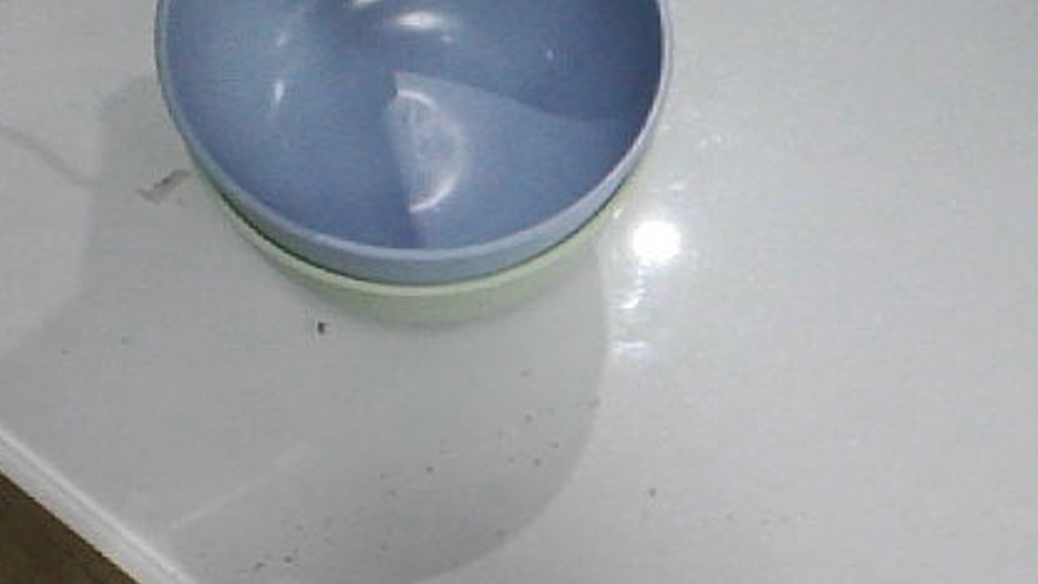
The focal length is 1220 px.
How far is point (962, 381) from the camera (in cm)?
37.5
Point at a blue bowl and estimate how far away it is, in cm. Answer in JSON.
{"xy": [415, 105], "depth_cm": 39.3}
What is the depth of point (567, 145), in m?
0.371
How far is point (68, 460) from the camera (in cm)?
36.5
